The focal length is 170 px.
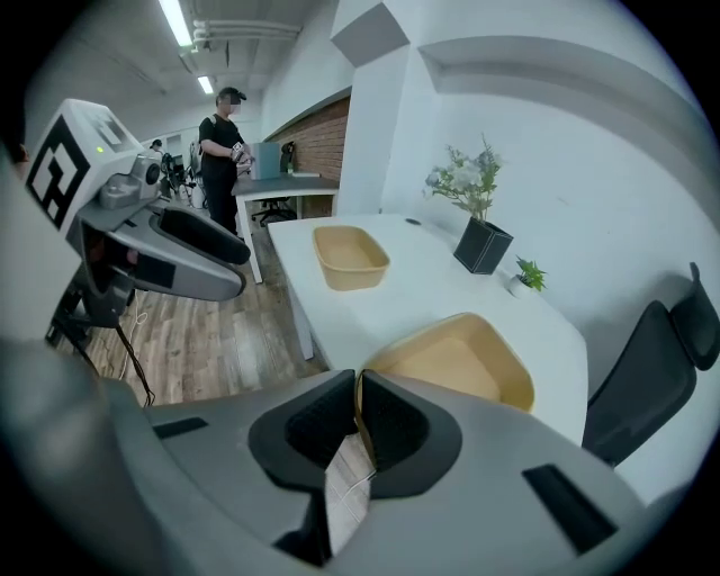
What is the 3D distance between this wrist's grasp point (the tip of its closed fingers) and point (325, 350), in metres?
0.092

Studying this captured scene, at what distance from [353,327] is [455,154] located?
0.491m

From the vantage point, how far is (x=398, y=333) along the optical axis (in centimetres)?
22.4

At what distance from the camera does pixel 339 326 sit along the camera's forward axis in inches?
8.61

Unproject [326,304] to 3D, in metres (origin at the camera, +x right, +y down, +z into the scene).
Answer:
(-0.048, 0.026, 0.245)

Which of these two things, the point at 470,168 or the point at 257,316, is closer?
the point at 470,168

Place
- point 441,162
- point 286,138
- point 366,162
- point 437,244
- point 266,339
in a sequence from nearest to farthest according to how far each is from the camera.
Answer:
1. point 437,244
2. point 441,162
3. point 366,162
4. point 266,339
5. point 286,138

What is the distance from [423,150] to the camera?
611 mm

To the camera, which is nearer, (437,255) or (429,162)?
(437,255)

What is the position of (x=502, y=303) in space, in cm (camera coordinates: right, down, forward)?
(32.1, 3.7, 31.6)

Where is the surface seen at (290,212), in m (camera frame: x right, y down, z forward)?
(-1.114, -1.212, 2.509)

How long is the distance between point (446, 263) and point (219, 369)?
119.8 cm

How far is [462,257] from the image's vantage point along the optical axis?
1.348ft

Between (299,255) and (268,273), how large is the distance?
4.319ft

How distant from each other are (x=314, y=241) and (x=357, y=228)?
11.3 centimetres

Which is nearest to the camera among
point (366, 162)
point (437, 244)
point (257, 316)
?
point (437, 244)

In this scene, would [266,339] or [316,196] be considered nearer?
[266,339]

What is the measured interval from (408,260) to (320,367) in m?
0.809

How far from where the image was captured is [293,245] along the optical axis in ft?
1.184

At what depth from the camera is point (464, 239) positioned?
15.88 inches

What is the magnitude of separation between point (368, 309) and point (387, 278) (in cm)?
9.3

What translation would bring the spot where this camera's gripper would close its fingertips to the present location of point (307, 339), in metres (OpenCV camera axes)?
(-0.254, 0.210, 0.707)

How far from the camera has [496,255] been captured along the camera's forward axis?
36.0 centimetres

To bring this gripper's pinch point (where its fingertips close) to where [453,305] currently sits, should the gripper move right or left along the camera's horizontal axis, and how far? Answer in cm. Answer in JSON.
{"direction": "right", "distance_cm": 17.9}

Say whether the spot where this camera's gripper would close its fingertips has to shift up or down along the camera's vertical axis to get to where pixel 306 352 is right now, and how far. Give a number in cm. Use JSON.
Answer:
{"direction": "down", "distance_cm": 31.3}

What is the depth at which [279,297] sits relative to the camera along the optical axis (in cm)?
124.8

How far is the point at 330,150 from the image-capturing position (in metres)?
1.258
